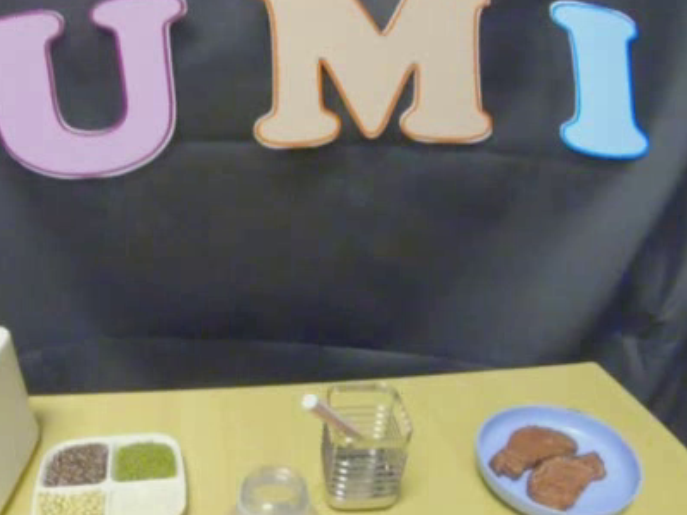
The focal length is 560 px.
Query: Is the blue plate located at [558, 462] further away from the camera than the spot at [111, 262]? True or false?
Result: false
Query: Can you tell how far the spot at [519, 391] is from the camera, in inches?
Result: 29.2 in or so.
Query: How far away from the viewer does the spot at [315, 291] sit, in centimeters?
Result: I'd say 82.1 cm.
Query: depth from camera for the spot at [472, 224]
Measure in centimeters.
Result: About 84.3 cm.
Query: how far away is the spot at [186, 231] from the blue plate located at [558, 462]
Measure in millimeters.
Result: Around 574 mm.
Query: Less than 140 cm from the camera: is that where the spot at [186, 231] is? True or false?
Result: true
